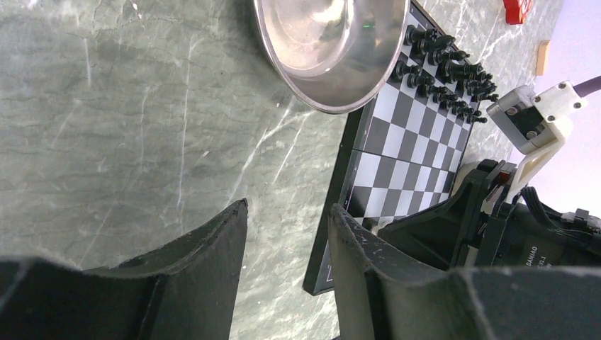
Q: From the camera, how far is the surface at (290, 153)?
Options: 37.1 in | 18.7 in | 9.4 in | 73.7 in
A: 9.4 in
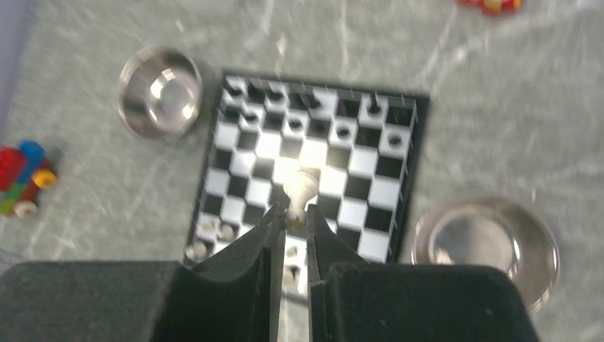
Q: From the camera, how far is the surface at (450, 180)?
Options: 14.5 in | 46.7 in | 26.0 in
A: 14.5 in
